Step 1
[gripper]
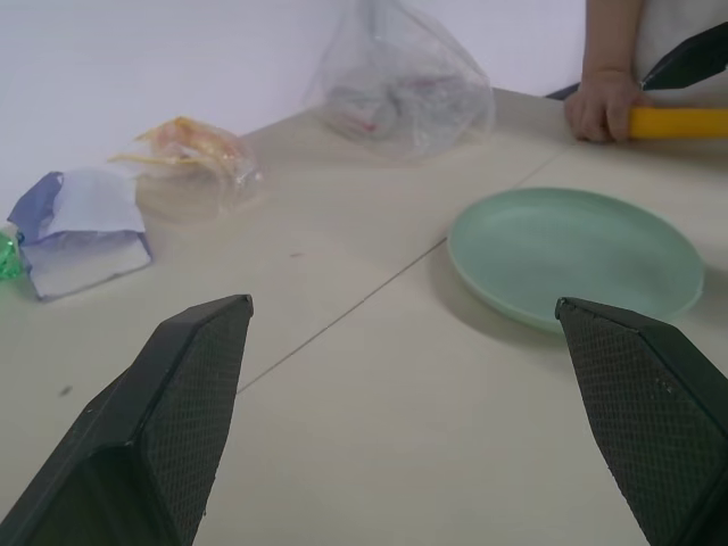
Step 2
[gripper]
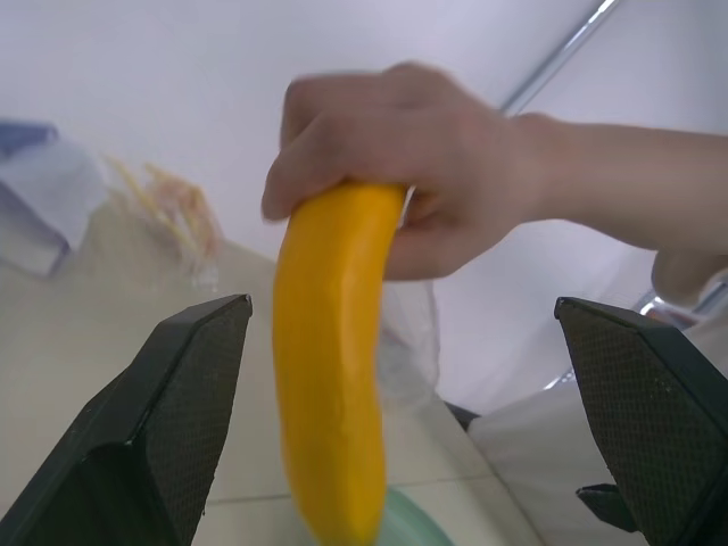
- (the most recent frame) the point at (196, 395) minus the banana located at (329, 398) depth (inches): -1.6
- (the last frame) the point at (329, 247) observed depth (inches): 4.8
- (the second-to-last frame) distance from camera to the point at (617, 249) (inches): 15.0
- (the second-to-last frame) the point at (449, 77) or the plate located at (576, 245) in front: plate located at (576, 245)
